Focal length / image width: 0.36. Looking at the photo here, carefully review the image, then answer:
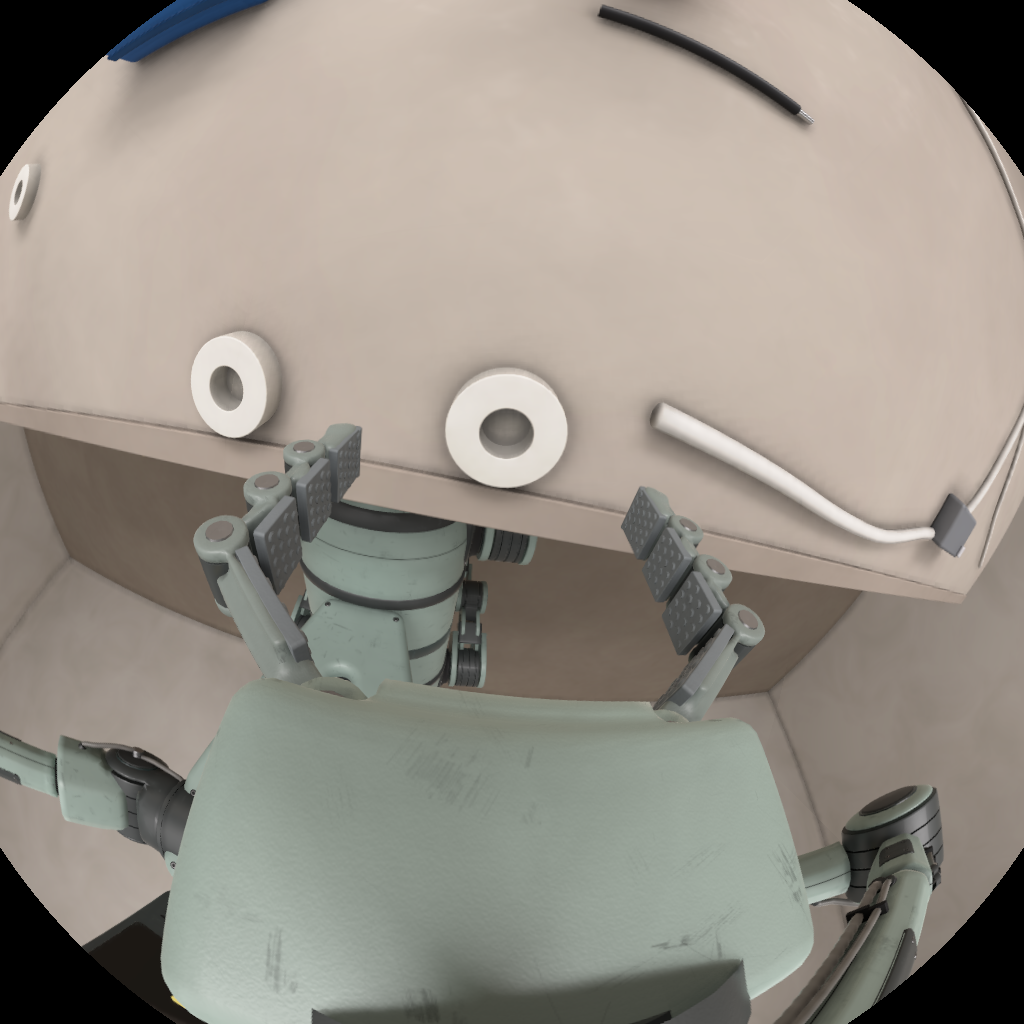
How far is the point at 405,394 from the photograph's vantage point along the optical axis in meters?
0.191

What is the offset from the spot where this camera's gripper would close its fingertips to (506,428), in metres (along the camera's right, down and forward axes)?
(0.002, -0.033, 0.055)

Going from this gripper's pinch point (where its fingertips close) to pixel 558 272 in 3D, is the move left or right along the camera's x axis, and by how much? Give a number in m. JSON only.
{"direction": "right", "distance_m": 0.028}

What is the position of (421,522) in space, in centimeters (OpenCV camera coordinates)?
(-10.7, 1.2, 42.6)

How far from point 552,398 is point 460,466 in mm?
61

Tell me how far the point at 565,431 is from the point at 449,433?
2.37 inches

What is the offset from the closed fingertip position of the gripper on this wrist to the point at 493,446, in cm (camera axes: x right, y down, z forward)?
(-0.6, -2.3, 5.5)

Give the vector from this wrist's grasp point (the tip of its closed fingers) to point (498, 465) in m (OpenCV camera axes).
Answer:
(-0.003, -0.011, 0.048)

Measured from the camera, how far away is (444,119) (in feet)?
0.347

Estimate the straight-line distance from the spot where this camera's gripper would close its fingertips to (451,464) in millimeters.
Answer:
75

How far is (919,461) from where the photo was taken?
21.1cm

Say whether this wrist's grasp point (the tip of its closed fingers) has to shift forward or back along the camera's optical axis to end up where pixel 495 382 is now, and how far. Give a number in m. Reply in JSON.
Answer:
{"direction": "forward", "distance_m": 0.023}

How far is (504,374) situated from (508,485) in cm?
6.2

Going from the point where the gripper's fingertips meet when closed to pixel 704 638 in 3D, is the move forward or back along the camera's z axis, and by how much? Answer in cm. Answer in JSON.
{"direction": "back", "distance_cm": 4.9}

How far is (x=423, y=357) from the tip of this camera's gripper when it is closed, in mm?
86

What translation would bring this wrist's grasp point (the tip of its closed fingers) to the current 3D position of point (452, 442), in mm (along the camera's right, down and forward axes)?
(-26, -23, 40)

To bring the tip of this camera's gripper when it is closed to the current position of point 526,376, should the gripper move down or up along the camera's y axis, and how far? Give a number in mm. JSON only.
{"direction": "up", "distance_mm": 53}

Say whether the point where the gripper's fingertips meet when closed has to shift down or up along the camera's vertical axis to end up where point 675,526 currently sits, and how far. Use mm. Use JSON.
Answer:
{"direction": "down", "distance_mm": 19}

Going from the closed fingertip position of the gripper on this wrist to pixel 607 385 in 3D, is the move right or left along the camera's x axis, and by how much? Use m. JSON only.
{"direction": "right", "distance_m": 0.057}

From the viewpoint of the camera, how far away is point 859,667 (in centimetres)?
136.3
